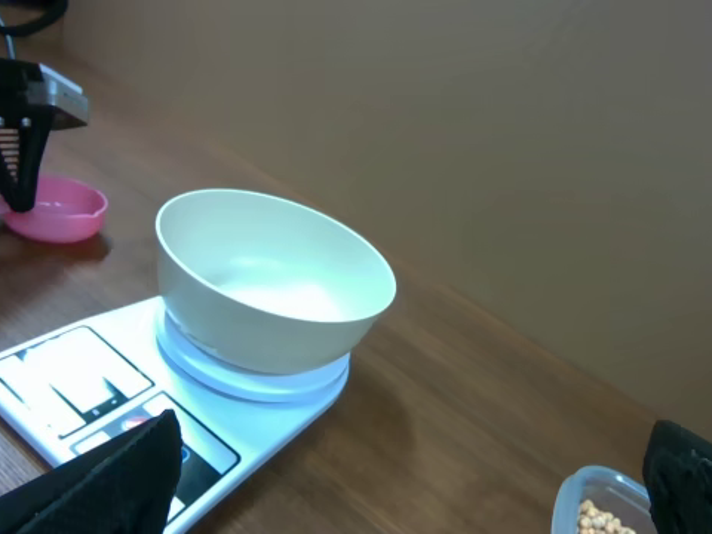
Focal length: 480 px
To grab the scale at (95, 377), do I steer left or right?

left

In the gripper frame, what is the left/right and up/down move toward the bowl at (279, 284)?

11.4 centimetres to the left; 10.8 centimetres down

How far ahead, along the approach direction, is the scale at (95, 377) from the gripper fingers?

15.4 centimetres

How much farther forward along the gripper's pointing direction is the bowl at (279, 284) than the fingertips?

28.4 centimetres

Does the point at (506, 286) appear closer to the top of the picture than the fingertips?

yes

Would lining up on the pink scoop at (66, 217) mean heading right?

no

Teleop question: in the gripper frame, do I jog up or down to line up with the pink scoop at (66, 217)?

down

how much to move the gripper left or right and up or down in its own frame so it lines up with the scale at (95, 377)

18.8 centimetres to the left; 10.4 centimetres down

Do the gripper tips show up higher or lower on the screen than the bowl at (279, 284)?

lower

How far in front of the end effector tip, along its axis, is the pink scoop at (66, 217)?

28.8 centimetres

